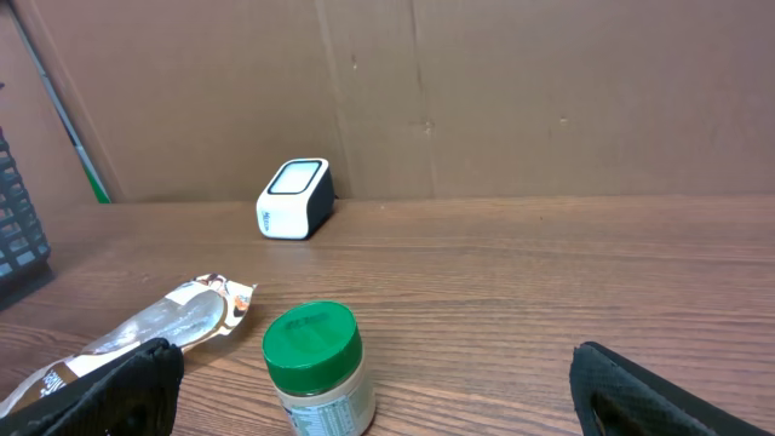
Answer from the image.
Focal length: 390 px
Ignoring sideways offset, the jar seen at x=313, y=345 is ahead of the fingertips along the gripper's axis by 12.5 cm.
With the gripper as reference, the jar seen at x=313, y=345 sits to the left.
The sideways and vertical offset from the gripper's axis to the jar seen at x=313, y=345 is 4.7 cm left and 11.1 cm down.
